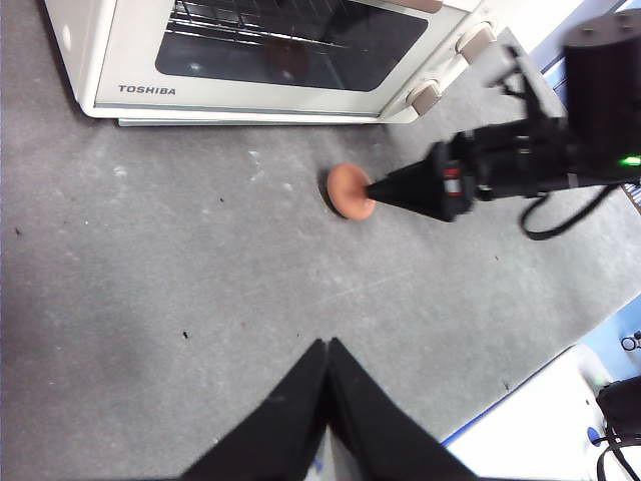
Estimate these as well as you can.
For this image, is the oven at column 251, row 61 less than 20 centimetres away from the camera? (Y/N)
N
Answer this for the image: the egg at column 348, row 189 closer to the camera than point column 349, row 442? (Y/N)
N
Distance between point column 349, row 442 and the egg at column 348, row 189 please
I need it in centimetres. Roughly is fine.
Approx. 37 centimetres
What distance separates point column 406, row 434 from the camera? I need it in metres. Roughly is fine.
Approx. 0.07 metres
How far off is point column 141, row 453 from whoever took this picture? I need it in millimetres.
Approx. 269 millimetres
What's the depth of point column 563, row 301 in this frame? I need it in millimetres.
Approx. 595 millimetres
